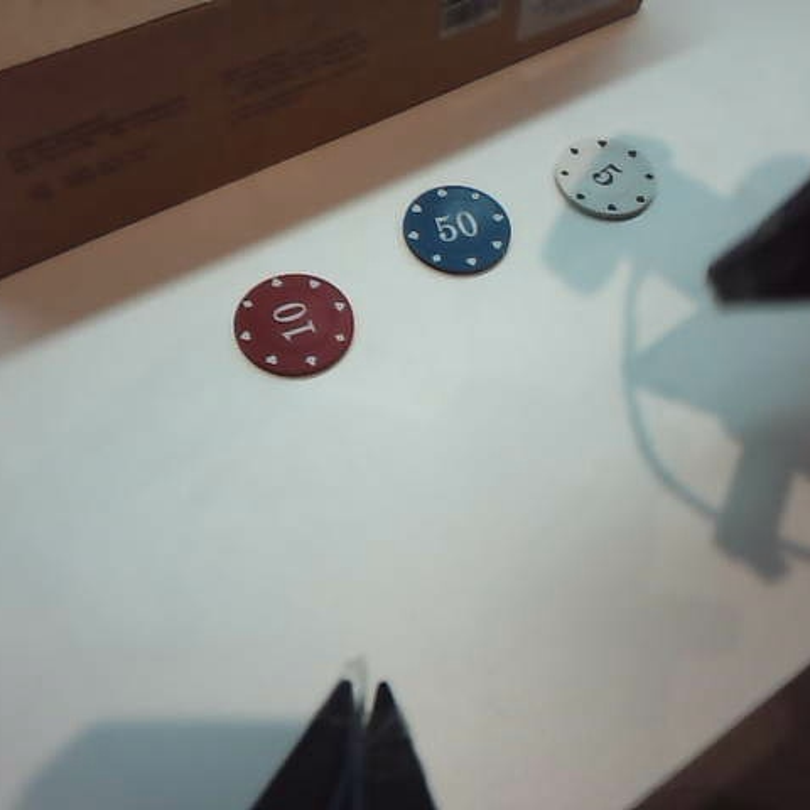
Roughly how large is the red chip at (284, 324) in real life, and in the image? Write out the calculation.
Actual span: about 3.8 cm
Opposite edges: (235, 324), (353, 324)
Span in the image = 353 - 235 = 118 px
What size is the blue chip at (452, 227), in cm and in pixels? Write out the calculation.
Actual span: about 3.8 cm
Opposite edges: (408, 213), (507, 246)
Span in the image = sqrt((507 - 408)^2 + (246 - 213)^2) = 104 px
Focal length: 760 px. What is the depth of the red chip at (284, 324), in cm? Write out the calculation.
Depth = focal length * actual span / span in the image = 760 * 3.8 / 118 = 24.5 cm
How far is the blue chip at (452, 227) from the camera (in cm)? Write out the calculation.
Depth = focal length * actual span / span in the image = 760 * 3.8 / 104 = 27.8 cm
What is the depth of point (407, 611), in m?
0.21
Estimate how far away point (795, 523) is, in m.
0.23
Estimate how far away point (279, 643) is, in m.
0.21
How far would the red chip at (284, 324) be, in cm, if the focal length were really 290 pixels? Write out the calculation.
Depth = focal length * actual span / span in the image = 290 * 3.8 / 118 = 9.3 cm
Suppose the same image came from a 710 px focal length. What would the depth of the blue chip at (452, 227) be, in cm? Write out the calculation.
Depth = focal length * actual span / span in the image = 710 * 3.8 / 104 = 25.9 cm
